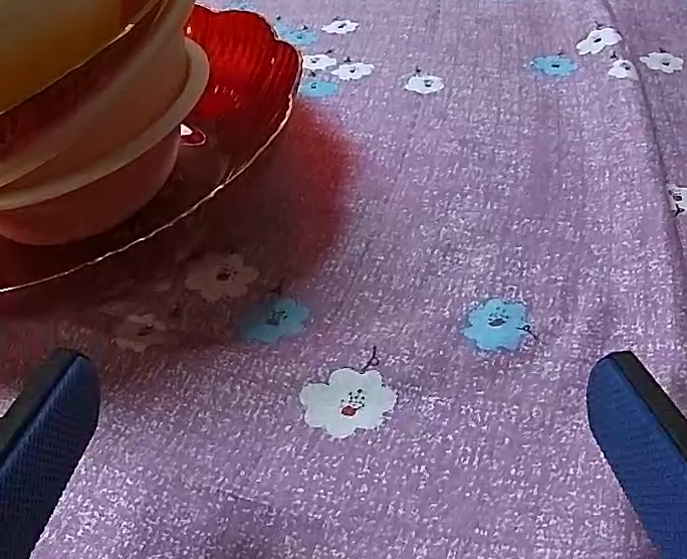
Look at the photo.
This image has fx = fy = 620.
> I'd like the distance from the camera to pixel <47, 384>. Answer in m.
That's 0.097 m.
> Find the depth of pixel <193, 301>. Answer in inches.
Depth: 8.2 in.
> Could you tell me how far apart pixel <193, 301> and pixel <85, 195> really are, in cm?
My estimate is 5.2 cm.
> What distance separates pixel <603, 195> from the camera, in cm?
The camera is 22.2 cm from pixel <603, 195>.
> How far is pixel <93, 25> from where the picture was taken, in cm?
Somewhere near 14.9 cm.
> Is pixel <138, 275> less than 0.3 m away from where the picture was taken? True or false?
true
